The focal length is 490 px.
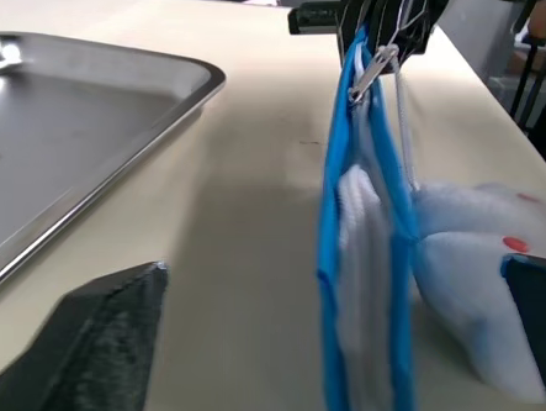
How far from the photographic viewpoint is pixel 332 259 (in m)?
0.121

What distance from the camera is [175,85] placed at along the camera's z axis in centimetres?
36.7

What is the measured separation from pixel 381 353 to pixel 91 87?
1.094 feet

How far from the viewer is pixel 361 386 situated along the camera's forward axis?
0.387 feet

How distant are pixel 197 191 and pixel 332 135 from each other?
0.400ft

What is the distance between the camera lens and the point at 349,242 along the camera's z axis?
0.125 meters

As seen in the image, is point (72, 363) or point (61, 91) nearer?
point (72, 363)

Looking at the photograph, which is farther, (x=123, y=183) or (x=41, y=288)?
(x=123, y=183)

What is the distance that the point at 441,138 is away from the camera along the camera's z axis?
1.111ft

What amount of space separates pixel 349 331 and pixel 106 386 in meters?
0.067

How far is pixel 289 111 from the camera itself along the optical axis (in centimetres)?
36.1

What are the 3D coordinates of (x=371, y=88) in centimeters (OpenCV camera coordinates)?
(3.5, -4.1, 17.1)

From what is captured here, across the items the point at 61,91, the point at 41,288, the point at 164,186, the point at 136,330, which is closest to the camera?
the point at 136,330

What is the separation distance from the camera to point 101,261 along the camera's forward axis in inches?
8.10

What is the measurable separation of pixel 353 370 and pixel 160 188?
0.170m

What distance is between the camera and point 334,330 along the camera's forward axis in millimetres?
119

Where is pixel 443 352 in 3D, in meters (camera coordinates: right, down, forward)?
(0.061, 0.052, 0.168)

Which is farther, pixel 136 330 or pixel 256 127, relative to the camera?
pixel 256 127

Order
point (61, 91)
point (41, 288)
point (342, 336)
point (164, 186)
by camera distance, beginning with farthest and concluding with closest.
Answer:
1. point (61, 91)
2. point (164, 186)
3. point (41, 288)
4. point (342, 336)

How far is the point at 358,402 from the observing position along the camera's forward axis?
117mm

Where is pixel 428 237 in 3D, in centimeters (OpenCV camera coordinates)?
(4.9, 1.0, 15.0)

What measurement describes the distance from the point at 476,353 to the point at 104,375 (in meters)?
0.120
